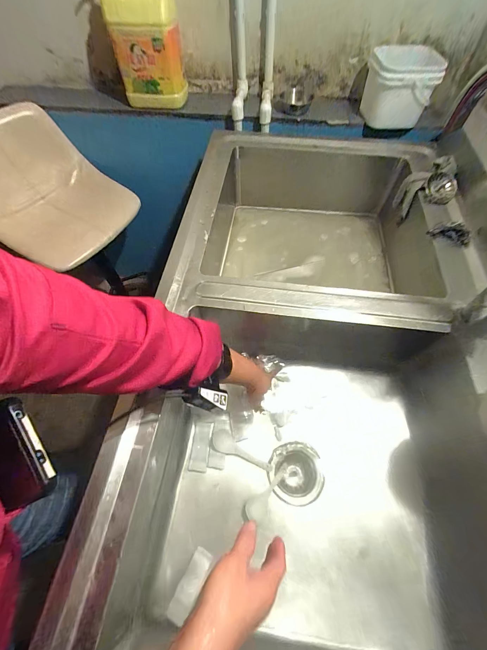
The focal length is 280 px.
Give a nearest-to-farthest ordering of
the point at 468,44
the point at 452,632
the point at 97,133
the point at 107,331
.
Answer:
the point at 107,331 < the point at 452,632 < the point at 468,44 < the point at 97,133

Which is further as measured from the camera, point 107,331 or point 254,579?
point 254,579

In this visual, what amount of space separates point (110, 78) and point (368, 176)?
91.1 centimetres

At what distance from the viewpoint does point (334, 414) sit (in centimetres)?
64.7

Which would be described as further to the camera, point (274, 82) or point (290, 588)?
point (274, 82)

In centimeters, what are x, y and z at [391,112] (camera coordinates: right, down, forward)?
(42.0, -60.2, 79.5)

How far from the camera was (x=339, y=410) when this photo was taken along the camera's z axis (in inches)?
25.61

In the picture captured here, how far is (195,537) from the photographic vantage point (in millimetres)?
528

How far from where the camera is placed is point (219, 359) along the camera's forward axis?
1.278 feet

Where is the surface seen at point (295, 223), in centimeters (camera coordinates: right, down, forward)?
(17.8, -34.5, 95.6)

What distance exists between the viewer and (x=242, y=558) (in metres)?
0.286

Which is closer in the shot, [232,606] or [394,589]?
[232,606]

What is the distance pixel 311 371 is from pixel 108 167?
1.131m

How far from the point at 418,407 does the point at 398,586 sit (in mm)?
329

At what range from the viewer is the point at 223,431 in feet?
2.050

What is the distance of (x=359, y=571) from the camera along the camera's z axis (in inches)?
19.66

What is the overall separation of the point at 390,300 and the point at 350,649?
58.2cm

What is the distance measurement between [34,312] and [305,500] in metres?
0.594

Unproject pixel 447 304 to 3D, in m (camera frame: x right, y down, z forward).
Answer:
(0.395, -0.039, 0.542)

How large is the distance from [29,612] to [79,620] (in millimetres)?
333

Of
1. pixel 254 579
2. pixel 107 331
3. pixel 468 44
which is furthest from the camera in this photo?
pixel 468 44

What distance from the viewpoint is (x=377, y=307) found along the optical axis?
0.537 m

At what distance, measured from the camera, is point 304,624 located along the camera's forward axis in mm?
463
